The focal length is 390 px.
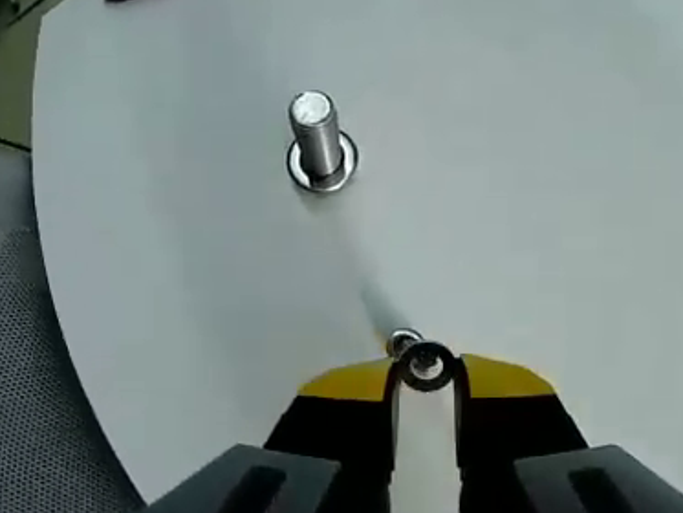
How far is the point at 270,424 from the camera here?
19.0 cm

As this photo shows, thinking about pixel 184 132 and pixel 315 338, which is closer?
pixel 315 338

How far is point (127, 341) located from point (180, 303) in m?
0.05

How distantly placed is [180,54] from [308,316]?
0.20m

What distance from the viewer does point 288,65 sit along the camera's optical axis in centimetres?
21.9

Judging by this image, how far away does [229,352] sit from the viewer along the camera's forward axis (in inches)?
7.74

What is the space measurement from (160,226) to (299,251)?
0.09 meters

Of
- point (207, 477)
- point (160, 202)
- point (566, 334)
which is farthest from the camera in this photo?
point (160, 202)

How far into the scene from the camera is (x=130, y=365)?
198 millimetres

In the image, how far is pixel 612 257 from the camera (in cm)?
19.2

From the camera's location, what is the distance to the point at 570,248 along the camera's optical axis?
0.637 feet

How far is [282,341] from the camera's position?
196 mm

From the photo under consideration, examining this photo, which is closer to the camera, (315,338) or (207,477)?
(207,477)

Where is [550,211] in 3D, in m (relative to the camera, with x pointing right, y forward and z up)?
(0.121, 0.198, 0.023)

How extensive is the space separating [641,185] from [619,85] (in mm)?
83

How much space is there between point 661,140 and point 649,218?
7.0 centimetres

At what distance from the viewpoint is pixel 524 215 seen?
19.9cm

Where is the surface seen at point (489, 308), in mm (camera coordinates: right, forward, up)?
(77, 193, -30)

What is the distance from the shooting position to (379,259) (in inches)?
7.86

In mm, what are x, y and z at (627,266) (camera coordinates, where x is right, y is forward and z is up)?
(174, 190, -14)

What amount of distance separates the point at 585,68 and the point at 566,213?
11.8cm

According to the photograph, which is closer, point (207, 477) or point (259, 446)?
point (207, 477)

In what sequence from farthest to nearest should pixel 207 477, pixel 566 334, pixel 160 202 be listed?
pixel 160 202
pixel 566 334
pixel 207 477
